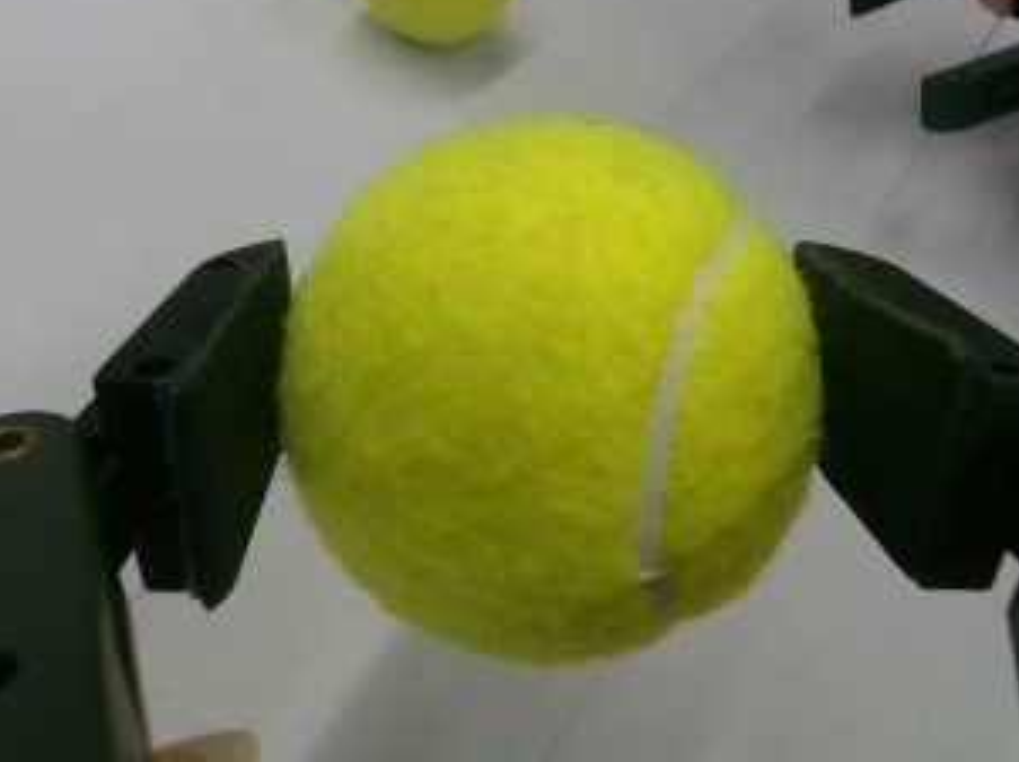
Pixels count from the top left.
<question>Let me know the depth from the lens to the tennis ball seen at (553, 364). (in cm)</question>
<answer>roughly 7.6 cm</answer>
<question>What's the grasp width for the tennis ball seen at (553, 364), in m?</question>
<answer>roughly 0.066 m</answer>
